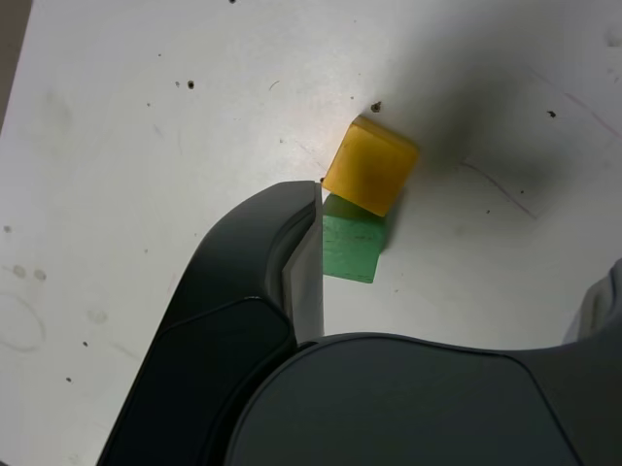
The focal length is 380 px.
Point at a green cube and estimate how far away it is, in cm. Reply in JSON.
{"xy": [352, 248], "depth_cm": 23.0}
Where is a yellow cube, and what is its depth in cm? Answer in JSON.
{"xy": [371, 165], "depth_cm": 21.1}
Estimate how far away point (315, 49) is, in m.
0.229
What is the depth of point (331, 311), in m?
0.292
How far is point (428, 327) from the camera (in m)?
0.282
